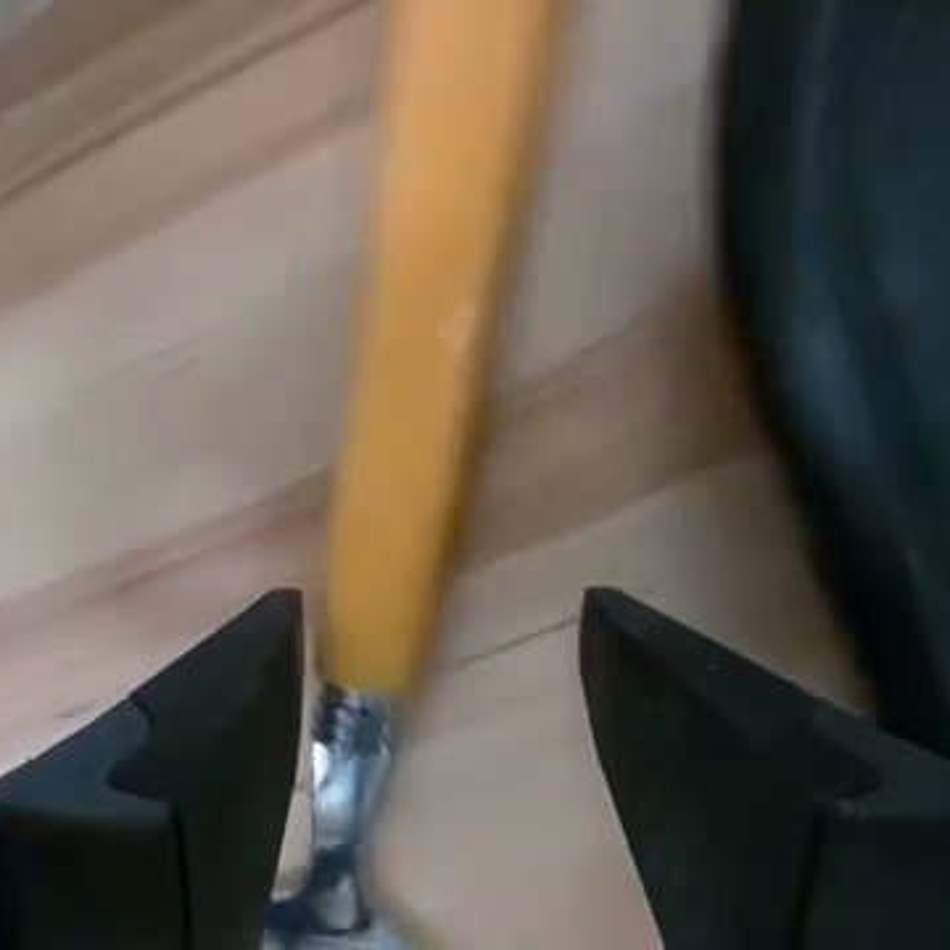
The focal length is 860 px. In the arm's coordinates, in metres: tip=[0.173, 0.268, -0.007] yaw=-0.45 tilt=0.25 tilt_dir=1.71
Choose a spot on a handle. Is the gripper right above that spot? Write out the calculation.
Handle: at (471, 43)
Spot straight below the gripper: (455, 621)
Gap right in the picture ≈ 0.002 m
Gap up in the picture ≈ 0.068 m
Picture right, in the arm's axes = (cos(yaw), sin(yaw)) = (cos(-0.45), sin(-0.45)) = (0.900, -0.435)
Picture up, in the arm's axes = (-sin(yaw), cos(yaw)) = (0.435, 0.900)
Move = gap right · picture right + gap up · picture up = 0.002 · (0.900, -0.435) + 0.068 · (0.435, 0.900) = (0.031, 0.060) m
Target = tip + move = (0.173, 0.268) + (0.031, 0.060) = (0.204, 0.328) m
Length of the move = √(0.031² + 0.060²) = 0.068 m
Lined up (within 0.02 m)? 0.068 ≥ 0.02, so no
